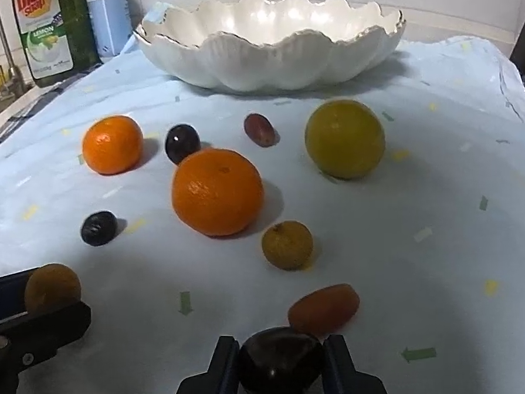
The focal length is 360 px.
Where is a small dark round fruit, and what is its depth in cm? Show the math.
Pixel: (182, 141)
Opposite edges: (165, 152), (196, 131)
Size in the image = sqrt((196 - 165)^2 + (152 - 131)^2) = 37 px
Actual size ≈ 2.5 cm
Distance from the camera = focal length * actual size / size in the image = 360 * 2.5 / 37 = 24.3 cm
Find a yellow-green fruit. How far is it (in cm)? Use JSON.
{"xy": [345, 139], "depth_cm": 19.4}
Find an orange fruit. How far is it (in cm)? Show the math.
Pixel: (217, 192)
Opposite edges: (171, 192), (263, 192)
Size in the image = 263 - 171 = 92 px
Actual size ≈ 4.6 cm
Distance from the camera = focal length * actual size / size in the image = 360 * 4.6 / 92 = 18.0 cm
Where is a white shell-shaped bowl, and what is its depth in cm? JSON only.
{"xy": [309, 54], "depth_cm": 25.0}
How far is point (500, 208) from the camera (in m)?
0.19
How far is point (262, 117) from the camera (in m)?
0.25
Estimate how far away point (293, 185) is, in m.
0.21
